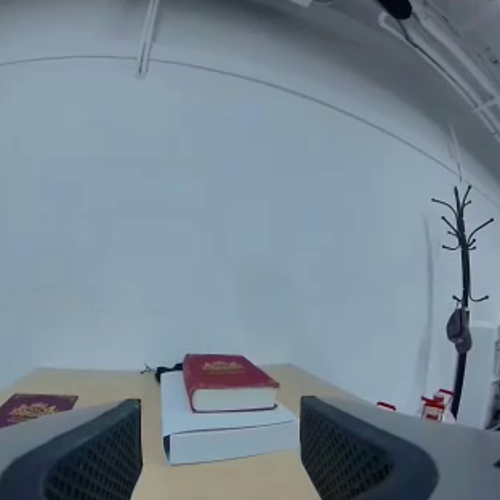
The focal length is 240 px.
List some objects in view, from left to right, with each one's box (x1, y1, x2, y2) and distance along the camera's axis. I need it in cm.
1. white box: [160, 372, 300, 465]; 34.2 cm
2. red hardcover book: [183, 354, 279, 413]; 44.9 cm

